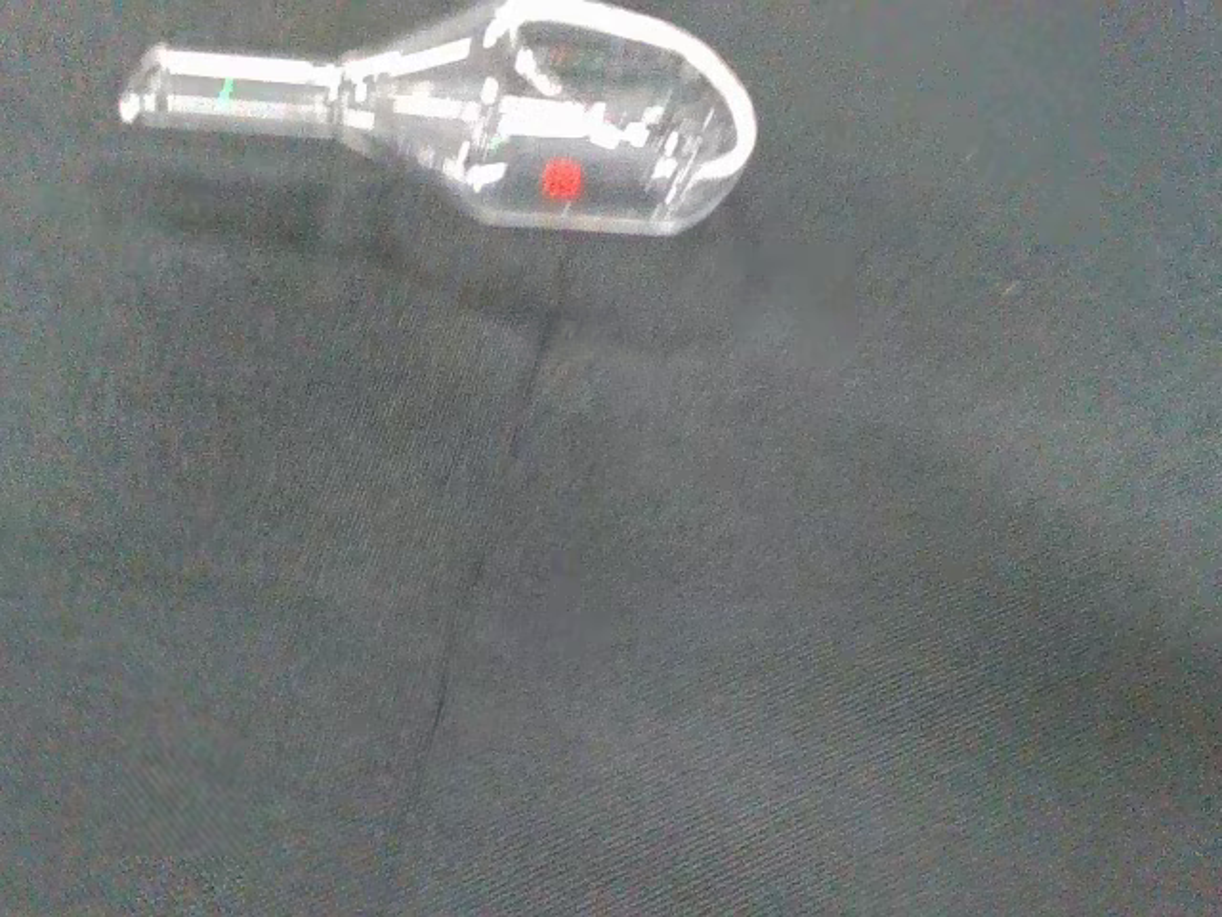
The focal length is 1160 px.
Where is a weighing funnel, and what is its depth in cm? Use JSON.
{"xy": [503, 117], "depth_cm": 19.7}
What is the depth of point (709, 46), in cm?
24.6
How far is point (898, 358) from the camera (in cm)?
21.3
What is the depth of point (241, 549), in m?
0.173
